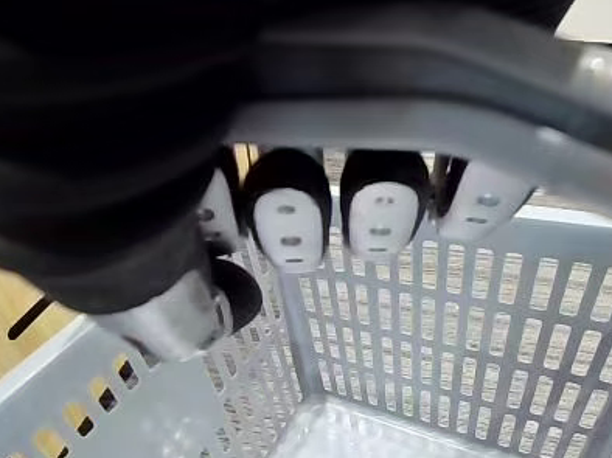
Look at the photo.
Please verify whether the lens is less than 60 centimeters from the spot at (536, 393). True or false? True
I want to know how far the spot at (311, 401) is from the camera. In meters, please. 0.378 meters
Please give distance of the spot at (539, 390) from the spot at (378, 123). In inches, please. 11.1 inches
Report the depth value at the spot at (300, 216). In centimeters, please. 9.3 centimeters
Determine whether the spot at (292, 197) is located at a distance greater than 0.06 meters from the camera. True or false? True
